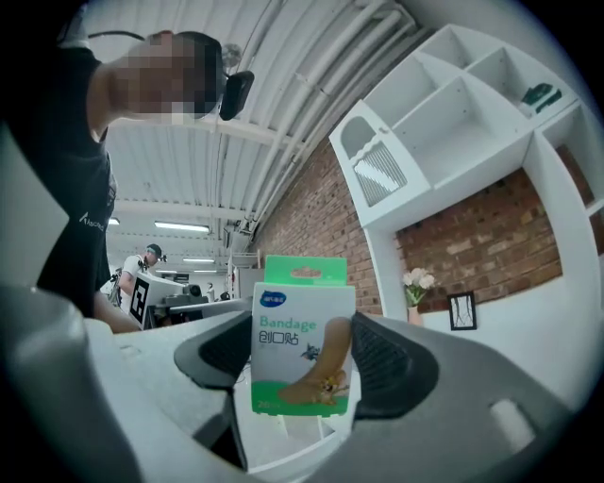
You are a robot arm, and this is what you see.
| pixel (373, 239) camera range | 0.59 m |
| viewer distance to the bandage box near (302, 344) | 0.09 m |
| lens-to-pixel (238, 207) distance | 3.12 m |
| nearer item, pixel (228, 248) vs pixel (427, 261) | pixel (427, 261) |
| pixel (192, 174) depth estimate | 2.02 m |
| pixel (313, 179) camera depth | 1.58 m |
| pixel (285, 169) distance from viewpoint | 1.86 m |
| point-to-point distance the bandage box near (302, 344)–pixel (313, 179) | 1.68 m |
